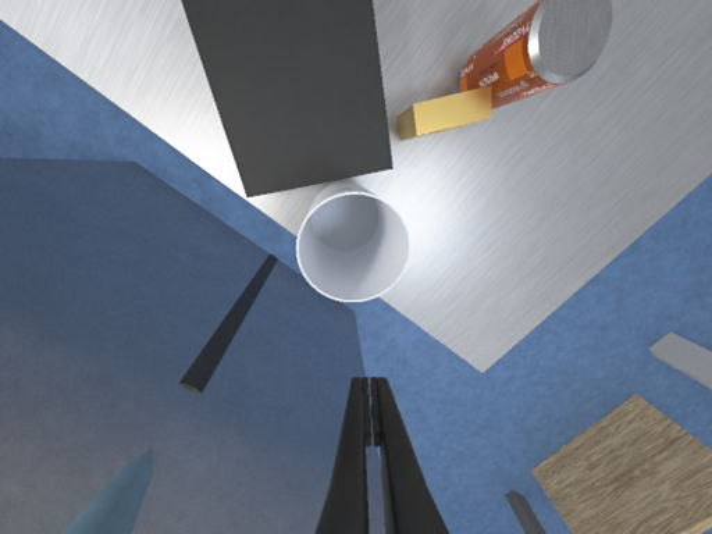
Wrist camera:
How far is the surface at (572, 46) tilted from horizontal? 0 degrees
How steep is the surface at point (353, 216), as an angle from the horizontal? 0 degrees
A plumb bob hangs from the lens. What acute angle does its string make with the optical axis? 21 degrees
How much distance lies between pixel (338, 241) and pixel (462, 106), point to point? 8.1 in
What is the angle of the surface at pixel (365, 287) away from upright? 0 degrees
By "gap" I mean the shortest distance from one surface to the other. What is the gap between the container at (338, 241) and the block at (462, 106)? 2.8 in
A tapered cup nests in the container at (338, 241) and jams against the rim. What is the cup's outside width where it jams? 3.6 in
